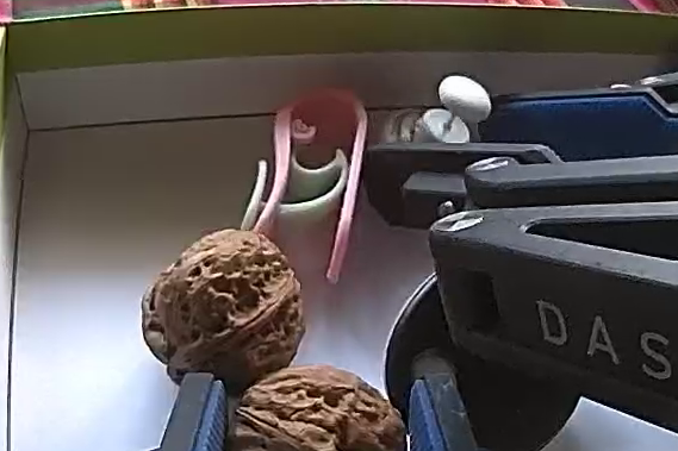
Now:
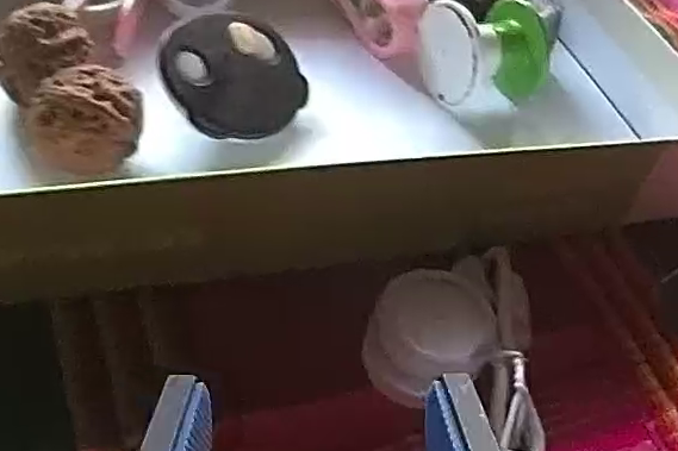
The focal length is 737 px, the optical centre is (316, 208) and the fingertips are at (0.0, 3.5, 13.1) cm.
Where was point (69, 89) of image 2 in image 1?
[299, 431]
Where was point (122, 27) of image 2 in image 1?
[335, 254]
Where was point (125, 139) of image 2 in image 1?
out of view
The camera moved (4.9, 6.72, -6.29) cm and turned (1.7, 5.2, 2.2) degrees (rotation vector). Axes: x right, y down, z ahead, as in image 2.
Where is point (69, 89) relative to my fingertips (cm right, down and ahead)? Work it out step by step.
Same point in image 1: (299, 431)
Lens distortion: small
Without the rotation = (299, 431) rotated by (-1.7, -5.2, -2.2) degrees = (240, 458)
Disparity in y = 458 − 89 = 369 px
Pixels from centre = 458 − 208 = 250 px
Depth = (focal length × move down − pixels from centre × move ahead) ÷ disparity = (737 × 6.72 − 250 × (-6.29)) ÷ 369 = (4952.64 − (-1572.5)) ÷ 369 = 6525.14 ÷ 369 = 17.7 cm
Right of the camera ≈ -6.2 cm
Down from the camera ≈ -3.0 cm
From the fingertips = (right, down, depth) − fingertips = (-6.2, -3.0, 17.7) − (0.0, 3.5, 13.1) = (-6.2, -6.5, 4.6) cm
Is that point where the fingertips would close? no
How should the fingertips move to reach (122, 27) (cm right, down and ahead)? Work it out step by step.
Same point in image 1: (335, 254)
Lens distortion: small
Without the rotation = (335, 254) rotated by (-1.7, -5.2, -2.2) degrees = (270, 277)
Disparity in y = 277 − 27 = 250 px
Pixels from centre = 277 − 208 = 69 px
Depth = (focal length × move down − pixels from centre × move ahead) ÷ disparity = (737 × 6.72 − 69 × (-6.29)) ÷ 250 = (4952.64 − (-434.01)) ÷ 250 = 5386.65 ÷ 250 = 21.5 cm
Right of the camera ≈ -5.9 cm
Down from the camera ≈ -5.5 cm
From the fingertips = (right, down, depth) − fingertips = (-5.9, -5.5, 21.5) − (0.0, 3.5, 13.1) = (-5.9, -9.0, 8.4) cm
Is that point where the fingertips would close? no
